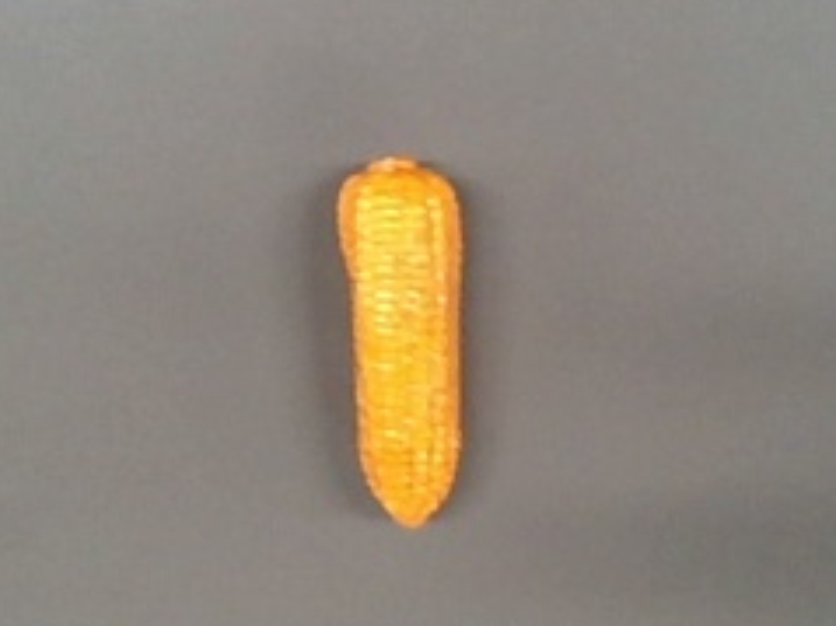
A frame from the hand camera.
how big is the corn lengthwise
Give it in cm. 13.2 cm
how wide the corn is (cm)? 3.7 cm
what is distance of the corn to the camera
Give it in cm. 46.1 cm
